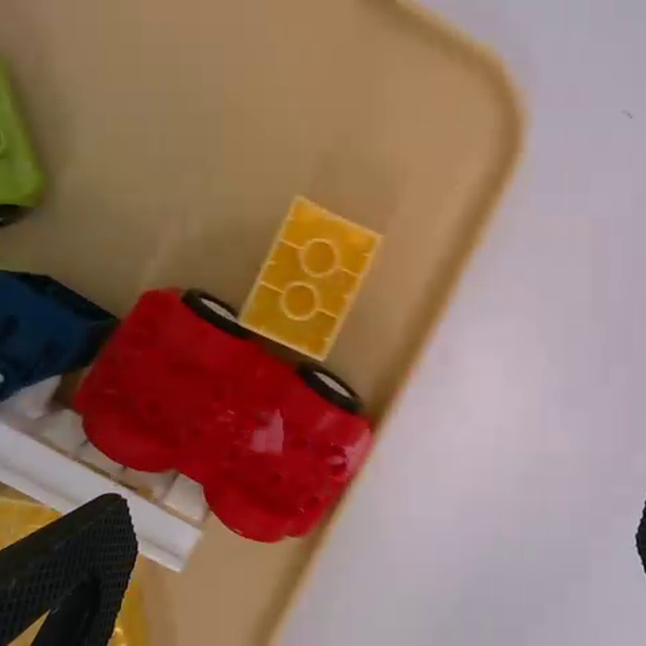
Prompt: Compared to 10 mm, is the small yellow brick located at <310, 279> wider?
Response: yes

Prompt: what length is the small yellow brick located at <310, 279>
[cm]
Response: 4.7 cm

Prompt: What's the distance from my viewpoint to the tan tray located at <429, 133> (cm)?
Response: 19.9 cm

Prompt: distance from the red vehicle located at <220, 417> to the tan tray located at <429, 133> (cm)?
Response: 12.9 cm

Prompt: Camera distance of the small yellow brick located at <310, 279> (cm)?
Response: 18.1 cm

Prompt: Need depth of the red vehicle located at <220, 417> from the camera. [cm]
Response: 17.8 cm

